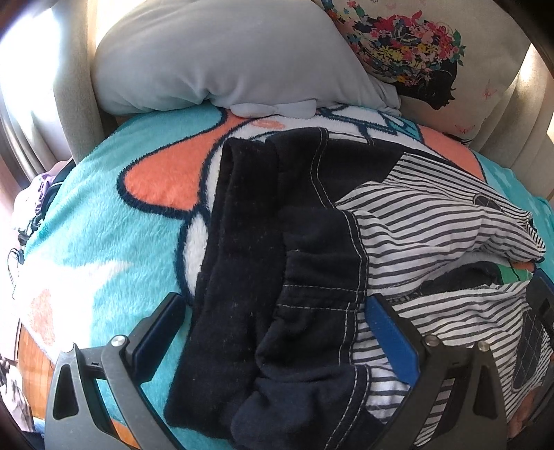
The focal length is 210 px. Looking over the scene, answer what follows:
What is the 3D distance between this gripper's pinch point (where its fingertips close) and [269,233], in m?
0.039

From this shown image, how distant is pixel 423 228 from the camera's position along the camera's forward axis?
0.112 metres

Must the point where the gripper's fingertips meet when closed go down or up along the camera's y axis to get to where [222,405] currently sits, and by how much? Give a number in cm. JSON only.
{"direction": "down", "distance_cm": 3.2}

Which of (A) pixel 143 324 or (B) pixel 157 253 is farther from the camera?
(B) pixel 157 253

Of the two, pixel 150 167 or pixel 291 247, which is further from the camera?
pixel 150 167

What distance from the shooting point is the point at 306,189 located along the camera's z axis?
0.146 m

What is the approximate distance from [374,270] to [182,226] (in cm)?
12.0

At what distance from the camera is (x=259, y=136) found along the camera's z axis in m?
0.194

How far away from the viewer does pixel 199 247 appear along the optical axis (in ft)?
0.401

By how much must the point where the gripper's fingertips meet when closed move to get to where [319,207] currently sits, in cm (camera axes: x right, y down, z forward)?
(2.9, -5.1, 0.8)

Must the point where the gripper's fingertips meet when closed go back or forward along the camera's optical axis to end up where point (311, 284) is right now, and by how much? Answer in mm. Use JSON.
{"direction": "back", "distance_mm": 31}

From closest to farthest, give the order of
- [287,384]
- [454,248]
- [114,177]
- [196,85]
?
[287,384] < [454,248] < [114,177] < [196,85]

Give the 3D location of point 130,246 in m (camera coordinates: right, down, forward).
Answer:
(-0.098, 0.010, 0.120)

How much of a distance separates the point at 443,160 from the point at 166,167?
0.275 metres

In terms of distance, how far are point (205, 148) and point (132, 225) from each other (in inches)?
3.83

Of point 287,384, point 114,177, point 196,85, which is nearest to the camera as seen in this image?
point 287,384

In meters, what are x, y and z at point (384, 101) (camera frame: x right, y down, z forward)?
(0.166, -0.199, 0.249)

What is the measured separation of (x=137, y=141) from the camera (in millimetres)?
189

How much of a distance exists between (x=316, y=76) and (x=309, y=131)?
0.413ft

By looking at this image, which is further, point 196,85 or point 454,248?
point 196,85

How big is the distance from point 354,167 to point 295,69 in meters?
0.137

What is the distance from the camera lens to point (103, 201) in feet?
0.448

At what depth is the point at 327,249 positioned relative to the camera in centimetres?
10.9

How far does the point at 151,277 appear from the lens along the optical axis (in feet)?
0.366

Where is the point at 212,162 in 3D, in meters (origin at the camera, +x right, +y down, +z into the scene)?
(-0.053, -0.059, 0.167)

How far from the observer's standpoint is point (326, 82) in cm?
20.7

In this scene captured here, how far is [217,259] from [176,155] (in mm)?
125
